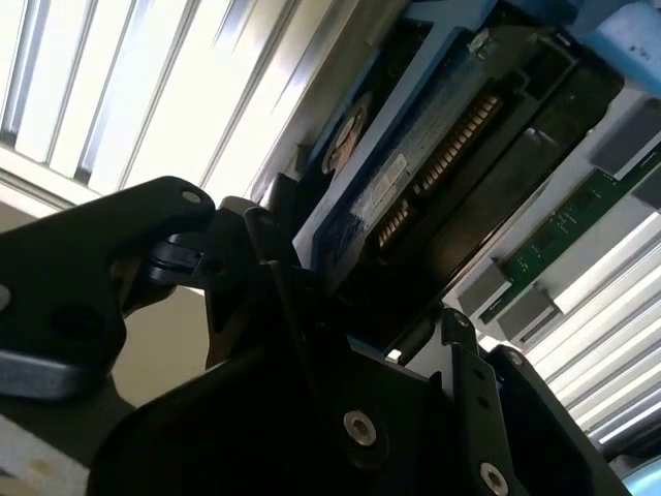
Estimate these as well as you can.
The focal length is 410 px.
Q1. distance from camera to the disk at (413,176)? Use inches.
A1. 3.3 inches

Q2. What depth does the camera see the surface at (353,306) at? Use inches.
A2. 3.8 inches

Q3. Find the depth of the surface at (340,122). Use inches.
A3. 7.4 inches

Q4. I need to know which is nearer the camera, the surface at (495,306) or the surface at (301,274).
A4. the surface at (301,274)

